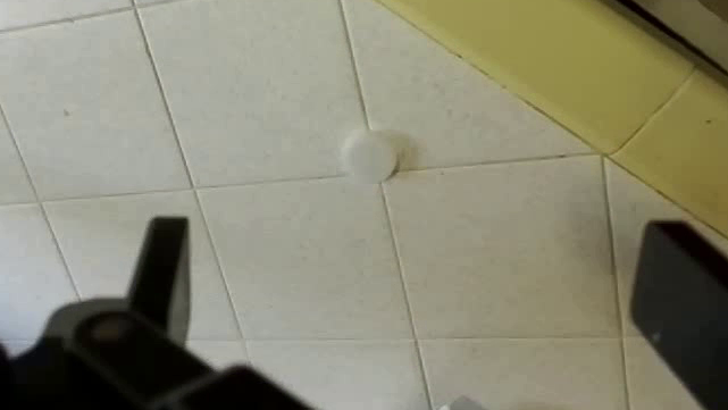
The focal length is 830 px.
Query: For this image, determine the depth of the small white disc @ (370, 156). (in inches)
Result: 16.9in
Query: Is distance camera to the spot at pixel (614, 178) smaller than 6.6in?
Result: No
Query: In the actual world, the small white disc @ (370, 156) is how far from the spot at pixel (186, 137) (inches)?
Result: 4.1in
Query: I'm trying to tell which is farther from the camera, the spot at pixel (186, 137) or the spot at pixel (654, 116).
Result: The spot at pixel (186, 137)
